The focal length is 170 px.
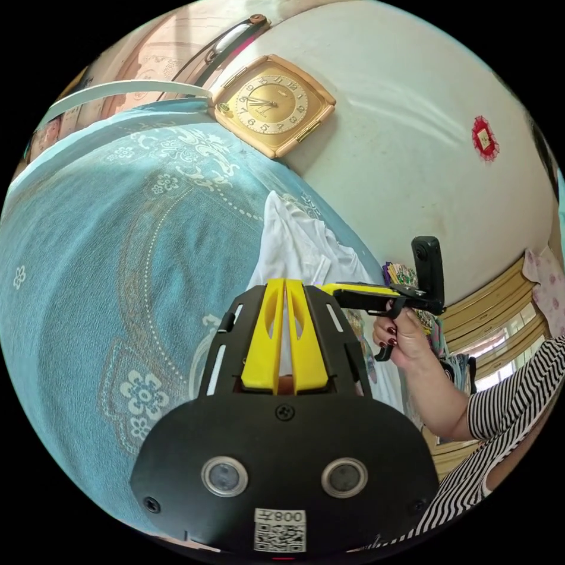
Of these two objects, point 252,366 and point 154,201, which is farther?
point 154,201

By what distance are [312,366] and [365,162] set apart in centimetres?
76.6

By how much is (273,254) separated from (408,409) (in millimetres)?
674

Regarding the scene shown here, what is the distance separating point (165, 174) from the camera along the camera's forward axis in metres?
0.174

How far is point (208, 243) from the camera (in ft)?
0.599

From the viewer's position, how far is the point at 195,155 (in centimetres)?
23.8

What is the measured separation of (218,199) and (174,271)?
0.147m

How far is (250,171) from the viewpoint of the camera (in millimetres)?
346

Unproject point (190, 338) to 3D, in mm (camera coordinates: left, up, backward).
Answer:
(78, -47, -124)

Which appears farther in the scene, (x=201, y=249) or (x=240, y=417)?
(x=201, y=249)

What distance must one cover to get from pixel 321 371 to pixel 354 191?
770mm

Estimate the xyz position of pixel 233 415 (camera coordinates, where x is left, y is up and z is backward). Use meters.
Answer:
(0.017, -0.045, -0.044)

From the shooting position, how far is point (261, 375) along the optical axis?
0.062 meters

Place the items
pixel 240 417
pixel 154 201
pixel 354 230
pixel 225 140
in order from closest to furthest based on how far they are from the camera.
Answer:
pixel 240 417, pixel 154 201, pixel 225 140, pixel 354 230

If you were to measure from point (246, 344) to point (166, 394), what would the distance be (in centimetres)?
8.8

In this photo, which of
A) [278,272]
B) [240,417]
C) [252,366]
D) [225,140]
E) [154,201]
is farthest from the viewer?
[225,140]

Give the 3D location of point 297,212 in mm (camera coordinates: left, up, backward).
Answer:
(-35, 167, -380)

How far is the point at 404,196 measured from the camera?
0.587 m

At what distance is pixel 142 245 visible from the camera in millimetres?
124

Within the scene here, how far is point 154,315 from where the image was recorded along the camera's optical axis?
11.0 centimetres

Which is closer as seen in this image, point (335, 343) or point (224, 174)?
point (335, 343)

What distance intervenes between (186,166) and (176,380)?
0.301 m

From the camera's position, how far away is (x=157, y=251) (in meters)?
0.134
